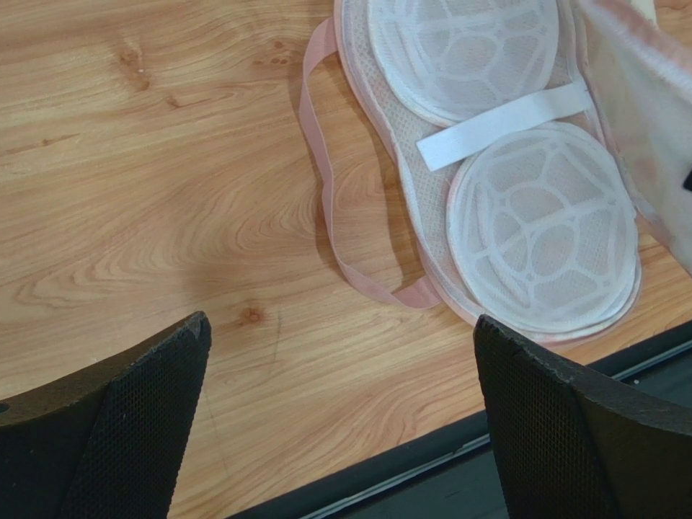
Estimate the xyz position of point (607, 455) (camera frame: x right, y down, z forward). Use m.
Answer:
(0.041, 0.031, 0.073)

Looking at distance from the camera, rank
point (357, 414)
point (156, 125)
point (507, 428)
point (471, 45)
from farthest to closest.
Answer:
point (471, 45) → point (357, 414) → point (156, 125) → point (507, 428)

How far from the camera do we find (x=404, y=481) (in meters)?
0.319

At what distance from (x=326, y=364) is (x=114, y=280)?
0.465 ft

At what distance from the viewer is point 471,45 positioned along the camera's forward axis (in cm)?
33.4

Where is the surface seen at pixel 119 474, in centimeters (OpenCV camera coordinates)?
(-4.4, 4.1, 8.8)

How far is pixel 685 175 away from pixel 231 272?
256 millimetres

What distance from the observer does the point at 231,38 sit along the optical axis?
30.0 cm

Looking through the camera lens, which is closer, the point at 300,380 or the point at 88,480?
the point at 88,480

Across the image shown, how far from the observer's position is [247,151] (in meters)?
0.300

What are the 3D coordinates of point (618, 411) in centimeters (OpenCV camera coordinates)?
(4.3, 2.4, 7.4)

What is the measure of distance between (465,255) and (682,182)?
129mm

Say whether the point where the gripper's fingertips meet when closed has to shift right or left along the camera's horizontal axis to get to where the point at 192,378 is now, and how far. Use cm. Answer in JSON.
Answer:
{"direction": "left", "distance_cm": 4.1}

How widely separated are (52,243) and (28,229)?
0.050 feet

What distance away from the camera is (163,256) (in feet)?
0.939

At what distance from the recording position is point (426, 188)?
321 millimetres

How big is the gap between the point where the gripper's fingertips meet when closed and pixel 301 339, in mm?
161

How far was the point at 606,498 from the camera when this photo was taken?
7.3 centimetres

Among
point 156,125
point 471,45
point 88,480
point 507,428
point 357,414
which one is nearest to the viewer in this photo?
point 88,480

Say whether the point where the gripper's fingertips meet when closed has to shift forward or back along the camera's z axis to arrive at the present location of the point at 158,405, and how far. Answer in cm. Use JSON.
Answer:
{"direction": "back", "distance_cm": 4.2}

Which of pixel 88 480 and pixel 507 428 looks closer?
pixel 88 480

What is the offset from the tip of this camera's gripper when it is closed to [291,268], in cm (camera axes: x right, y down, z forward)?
(-3.4, -1.5, 15.6)

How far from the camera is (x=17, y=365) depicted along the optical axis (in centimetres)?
26.5

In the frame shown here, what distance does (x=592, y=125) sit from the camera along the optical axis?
1.131 ft

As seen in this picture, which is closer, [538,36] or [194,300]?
[194,300]

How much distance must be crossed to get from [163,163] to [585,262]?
297 millimetres

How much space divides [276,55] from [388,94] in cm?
7.7
